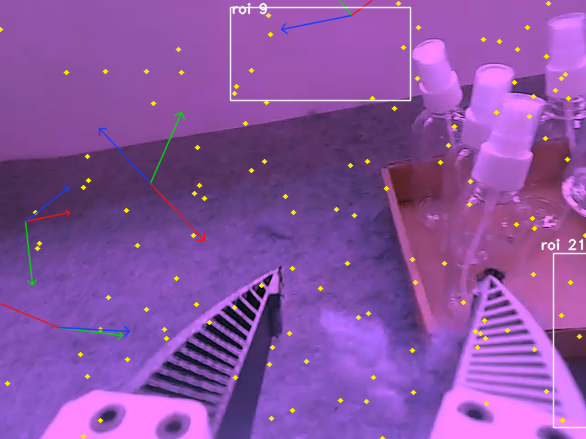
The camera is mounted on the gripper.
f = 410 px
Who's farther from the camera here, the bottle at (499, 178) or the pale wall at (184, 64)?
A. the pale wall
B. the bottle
A.
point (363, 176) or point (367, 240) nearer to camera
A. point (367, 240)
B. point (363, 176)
A.
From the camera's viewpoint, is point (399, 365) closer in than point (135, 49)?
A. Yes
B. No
A.
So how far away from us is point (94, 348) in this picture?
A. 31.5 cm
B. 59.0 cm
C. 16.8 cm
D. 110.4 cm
A.
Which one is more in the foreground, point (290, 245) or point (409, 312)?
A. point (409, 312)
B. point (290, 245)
A.
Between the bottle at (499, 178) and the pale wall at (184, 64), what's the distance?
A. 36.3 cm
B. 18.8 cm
A.
